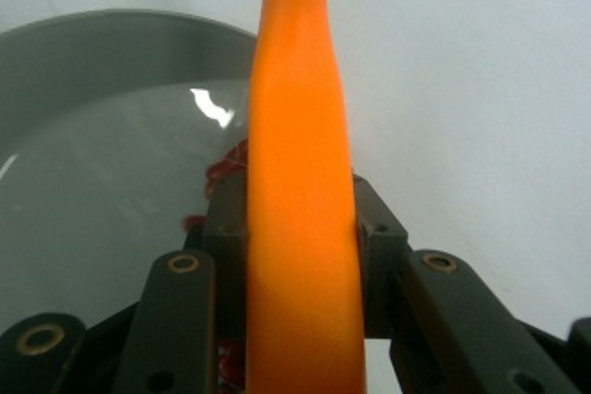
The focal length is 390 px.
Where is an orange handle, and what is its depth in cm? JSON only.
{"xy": [304, 320], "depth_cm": 7.3}
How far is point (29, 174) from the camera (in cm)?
16.7
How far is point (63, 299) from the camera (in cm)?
14.9
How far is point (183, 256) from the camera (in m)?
0.07
